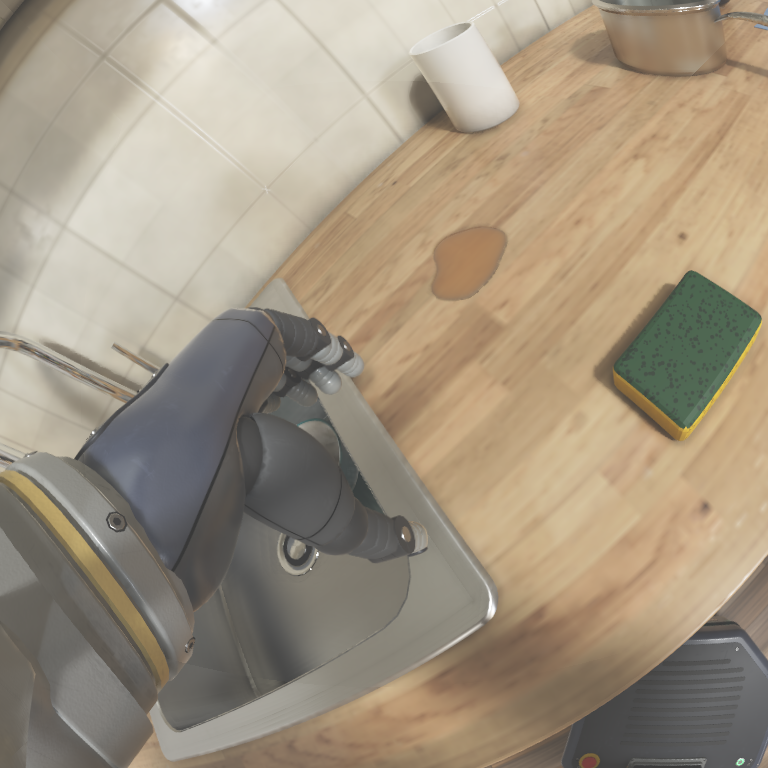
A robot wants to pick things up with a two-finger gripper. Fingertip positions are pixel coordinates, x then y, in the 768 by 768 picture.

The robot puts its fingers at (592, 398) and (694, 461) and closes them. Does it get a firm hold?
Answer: No

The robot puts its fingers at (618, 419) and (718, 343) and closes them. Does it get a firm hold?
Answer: No

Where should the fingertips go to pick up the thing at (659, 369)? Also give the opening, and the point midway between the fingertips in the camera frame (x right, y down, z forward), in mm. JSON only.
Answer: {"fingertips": [[640, 323], [737, 399]], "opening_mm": 84, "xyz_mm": [190, -16, 188]}

